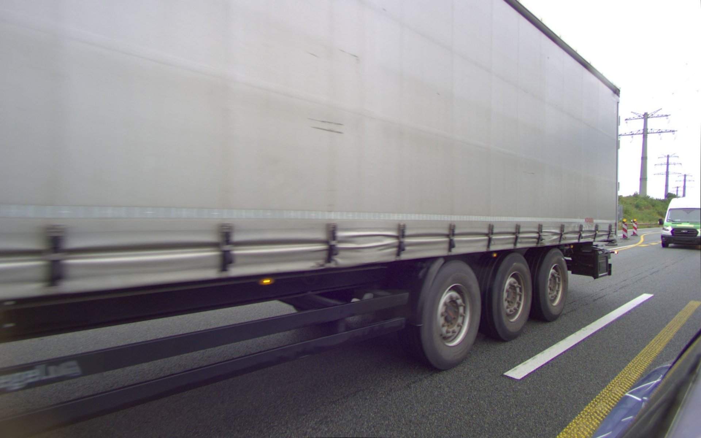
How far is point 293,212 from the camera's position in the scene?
2190 mm

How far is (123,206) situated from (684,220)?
25.2 metres

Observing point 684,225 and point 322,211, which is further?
point 684,225

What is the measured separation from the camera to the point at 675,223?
18.7m

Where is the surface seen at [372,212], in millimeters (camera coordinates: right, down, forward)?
(194, -12, 2593)

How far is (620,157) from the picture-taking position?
277 inches

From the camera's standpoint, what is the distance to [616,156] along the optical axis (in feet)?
22.4

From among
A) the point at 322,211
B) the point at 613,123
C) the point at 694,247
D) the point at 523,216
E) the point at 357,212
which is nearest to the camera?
the point at 322,211

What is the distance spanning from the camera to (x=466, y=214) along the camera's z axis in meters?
3.49

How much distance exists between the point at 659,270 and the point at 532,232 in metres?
8.77

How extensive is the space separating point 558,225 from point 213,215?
16.0ft

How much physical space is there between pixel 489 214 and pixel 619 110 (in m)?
5.34

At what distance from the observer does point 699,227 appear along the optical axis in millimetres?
17907

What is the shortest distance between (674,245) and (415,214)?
928 inches

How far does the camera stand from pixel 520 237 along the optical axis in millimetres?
4332

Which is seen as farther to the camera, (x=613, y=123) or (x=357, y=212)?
(x=613, y=123)

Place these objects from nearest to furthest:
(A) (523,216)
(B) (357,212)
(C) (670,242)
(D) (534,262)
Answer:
(B) (357,212) < (A) (523,216) < (D) (534,262) < (C) (670,242)

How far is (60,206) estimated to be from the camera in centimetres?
147

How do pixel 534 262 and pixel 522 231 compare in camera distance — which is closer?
pixel 522 231

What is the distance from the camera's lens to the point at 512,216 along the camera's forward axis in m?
4.13

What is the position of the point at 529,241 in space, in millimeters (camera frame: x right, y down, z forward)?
(2282, 313, 4496)

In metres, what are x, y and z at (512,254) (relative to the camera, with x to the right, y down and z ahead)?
(2.03, 0.47, 4.41)

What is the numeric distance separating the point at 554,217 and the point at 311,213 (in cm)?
407
